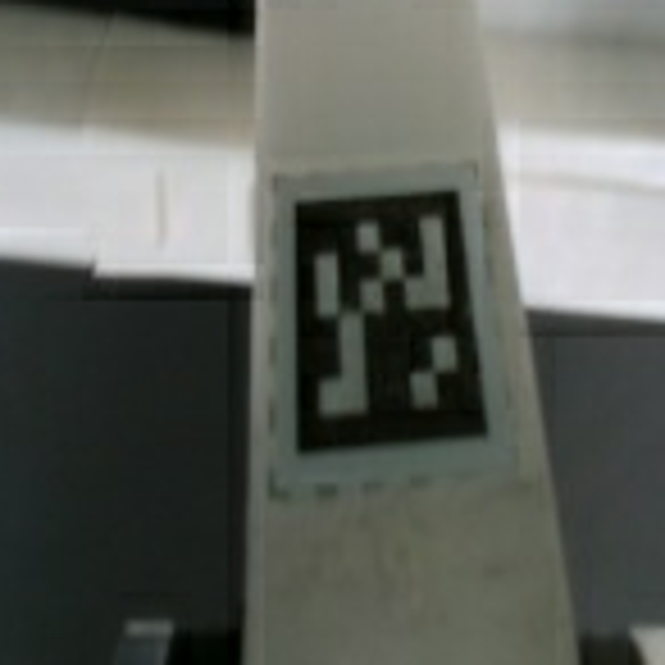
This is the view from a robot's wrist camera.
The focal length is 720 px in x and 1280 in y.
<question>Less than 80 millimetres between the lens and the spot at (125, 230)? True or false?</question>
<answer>false</answer>
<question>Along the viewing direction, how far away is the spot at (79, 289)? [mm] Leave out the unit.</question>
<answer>205</answer>
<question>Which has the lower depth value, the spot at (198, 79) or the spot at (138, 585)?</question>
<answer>spot at (198, 79)</answer>
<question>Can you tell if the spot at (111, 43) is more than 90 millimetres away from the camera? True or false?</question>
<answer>true</answer>
